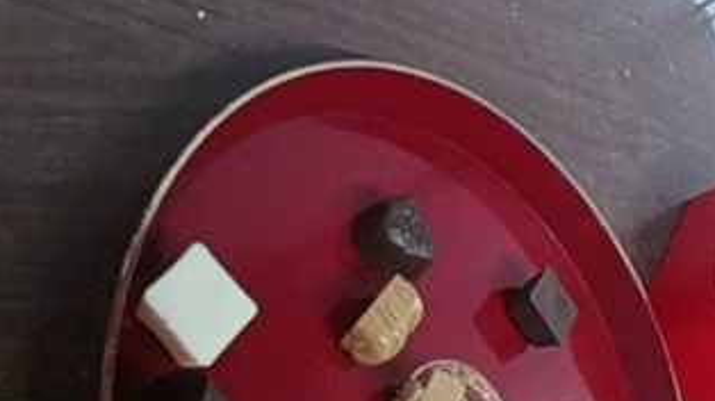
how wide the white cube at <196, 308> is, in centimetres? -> Close to 2.7 cm.
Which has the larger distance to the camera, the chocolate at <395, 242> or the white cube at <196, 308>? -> The chocolate is the more distant one.
